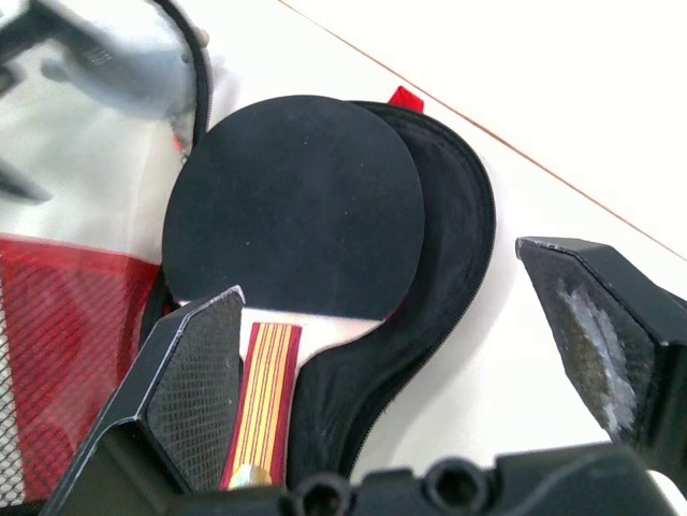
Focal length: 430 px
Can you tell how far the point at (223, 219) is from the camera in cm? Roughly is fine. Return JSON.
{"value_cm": 24}
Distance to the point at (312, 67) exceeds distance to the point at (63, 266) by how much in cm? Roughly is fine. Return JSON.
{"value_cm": 7}
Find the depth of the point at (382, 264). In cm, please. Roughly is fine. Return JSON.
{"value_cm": 22}
